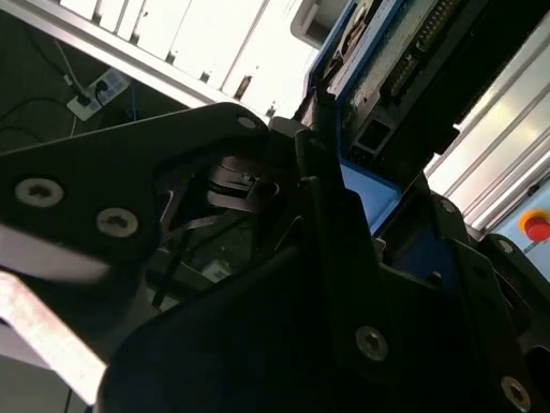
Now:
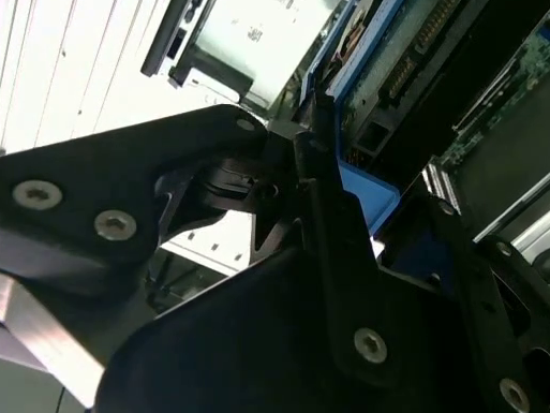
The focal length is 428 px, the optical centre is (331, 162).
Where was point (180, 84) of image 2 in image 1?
out of view
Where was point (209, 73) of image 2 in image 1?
out of view
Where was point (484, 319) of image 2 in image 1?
on the gripper
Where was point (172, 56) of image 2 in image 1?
out of view
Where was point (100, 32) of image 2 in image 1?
out of view
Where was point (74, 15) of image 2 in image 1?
out of view
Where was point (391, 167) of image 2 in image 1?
moved
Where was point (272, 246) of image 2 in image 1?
on the gripper
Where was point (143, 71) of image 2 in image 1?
out of view
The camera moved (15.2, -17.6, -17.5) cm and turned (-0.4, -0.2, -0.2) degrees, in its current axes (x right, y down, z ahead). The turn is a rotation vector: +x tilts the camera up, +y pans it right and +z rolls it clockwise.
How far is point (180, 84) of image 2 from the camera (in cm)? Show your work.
In image 1: out of view, so can't triangulate
Depth ≈ 33.2 cm
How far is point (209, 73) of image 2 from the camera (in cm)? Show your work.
In image 1: out of view, so can't triangulate
Depth ≈ 32.9 cm
